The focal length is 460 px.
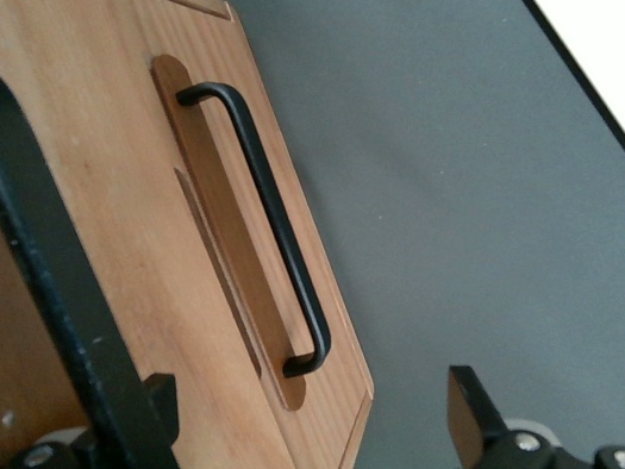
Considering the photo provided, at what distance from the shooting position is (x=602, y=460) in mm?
89

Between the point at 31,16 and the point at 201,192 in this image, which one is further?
the point at 201,192

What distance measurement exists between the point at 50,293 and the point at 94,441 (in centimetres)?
3.8

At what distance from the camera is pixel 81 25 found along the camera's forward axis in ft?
0.613

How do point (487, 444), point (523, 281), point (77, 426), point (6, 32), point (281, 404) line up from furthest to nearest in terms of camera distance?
point (523, 281) → point (281, 404) → point (6, 32) → point (77, 426) → point (487, 444)

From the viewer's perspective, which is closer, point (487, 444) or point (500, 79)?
point (487, 444)

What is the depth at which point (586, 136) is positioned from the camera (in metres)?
0.301

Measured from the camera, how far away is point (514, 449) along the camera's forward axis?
3.65 inches

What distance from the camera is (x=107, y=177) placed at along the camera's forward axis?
17.6cm

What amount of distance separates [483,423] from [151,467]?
73 millimetres

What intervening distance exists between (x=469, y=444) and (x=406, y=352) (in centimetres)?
28.7

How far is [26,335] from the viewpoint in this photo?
0.391ft

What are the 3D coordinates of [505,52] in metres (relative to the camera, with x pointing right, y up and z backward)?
(0.132, 0.125, -0.302)

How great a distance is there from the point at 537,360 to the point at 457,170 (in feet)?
0.539

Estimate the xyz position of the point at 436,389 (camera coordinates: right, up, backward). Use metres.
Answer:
(0.106, -0.133, -0.392)

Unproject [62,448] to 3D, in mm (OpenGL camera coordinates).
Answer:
(-53, -45, -101)

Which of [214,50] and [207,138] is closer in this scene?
[207,138]

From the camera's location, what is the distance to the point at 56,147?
159mm

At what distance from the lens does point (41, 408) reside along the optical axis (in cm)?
11.9

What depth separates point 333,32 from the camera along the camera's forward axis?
33.5 centimetres

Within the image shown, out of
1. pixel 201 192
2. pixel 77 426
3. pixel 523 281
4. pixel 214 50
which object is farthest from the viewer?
pixel 523 281

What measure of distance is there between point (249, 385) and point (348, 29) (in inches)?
10.00

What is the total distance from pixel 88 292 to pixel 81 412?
0.052 metres
